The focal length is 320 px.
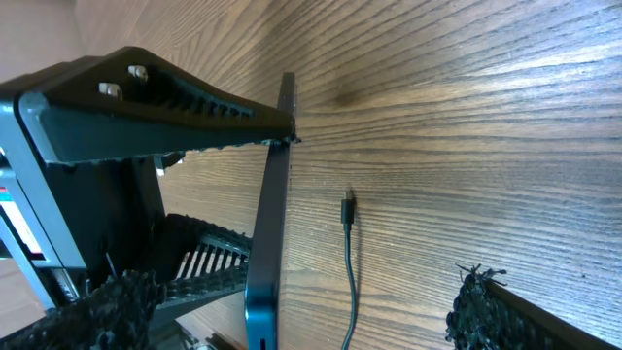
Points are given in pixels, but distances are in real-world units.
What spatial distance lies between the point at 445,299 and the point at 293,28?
9.85 inches

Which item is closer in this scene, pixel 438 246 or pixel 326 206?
pixel 438 246

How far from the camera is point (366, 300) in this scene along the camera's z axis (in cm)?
28.7

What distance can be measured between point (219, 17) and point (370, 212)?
0.885ft

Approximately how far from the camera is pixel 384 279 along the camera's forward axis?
0.874 feet

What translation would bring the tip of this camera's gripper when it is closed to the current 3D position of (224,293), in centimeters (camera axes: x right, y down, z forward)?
(-4.0, 2.3, 5.8)

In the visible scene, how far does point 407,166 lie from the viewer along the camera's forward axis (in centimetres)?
22.6

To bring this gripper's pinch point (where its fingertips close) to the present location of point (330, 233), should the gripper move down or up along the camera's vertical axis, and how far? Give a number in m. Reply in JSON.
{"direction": "down", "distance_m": 0.022}

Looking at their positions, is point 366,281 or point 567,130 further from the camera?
point 366,281

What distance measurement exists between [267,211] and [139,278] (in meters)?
0.040

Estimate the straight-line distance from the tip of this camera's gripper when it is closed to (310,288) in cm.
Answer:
26.5

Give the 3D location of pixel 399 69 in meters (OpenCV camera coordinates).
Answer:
(0.062, -0.070, 0.213)

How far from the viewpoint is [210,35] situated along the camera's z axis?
370mm

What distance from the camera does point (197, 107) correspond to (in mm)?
125

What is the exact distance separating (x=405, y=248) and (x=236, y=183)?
23.7 centimetres

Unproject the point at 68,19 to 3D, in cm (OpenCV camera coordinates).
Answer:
(-63.8, -40.9, 83.1)

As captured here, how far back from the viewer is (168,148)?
10.5 centimetres

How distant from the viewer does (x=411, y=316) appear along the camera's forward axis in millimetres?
255

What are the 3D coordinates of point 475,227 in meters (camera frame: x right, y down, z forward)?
(0.107, 0.035, 0.201)

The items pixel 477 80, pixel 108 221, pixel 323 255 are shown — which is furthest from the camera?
pixel 323 255

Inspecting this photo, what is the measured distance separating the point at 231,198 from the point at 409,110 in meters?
0.282

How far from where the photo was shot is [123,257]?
6.00 inches

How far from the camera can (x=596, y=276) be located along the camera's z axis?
163mm

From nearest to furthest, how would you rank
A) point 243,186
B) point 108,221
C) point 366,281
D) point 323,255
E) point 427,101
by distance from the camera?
point 108,221, point 427,101, point 366,281, point 323,255, point 243,186

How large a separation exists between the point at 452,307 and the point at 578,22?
18.7 centimetres

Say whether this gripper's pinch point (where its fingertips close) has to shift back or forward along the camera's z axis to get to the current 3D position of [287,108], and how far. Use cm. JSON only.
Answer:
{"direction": "forward", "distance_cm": 5.0}

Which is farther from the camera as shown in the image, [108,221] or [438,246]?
[438,246]
